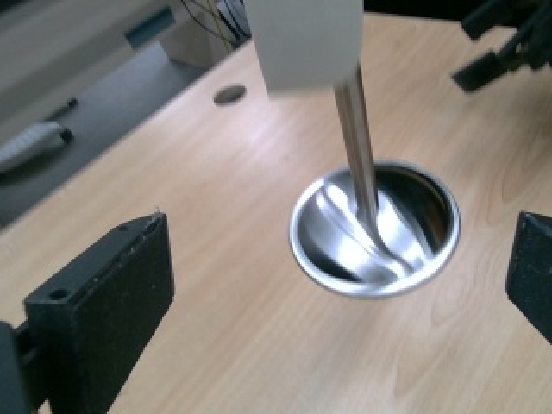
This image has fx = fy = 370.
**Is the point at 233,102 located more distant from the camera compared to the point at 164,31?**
no

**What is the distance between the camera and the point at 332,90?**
The point at 332,90 sits about 0.48m away.

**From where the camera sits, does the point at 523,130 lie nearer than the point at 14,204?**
yes

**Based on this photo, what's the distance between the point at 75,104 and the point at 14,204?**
It's about 0.75m.

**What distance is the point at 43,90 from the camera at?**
About 1.32m.

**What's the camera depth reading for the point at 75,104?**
Its depth is about 2.15m.

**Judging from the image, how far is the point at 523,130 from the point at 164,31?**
Just about 1.54m.

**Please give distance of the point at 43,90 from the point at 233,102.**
I'd say 1.11m.

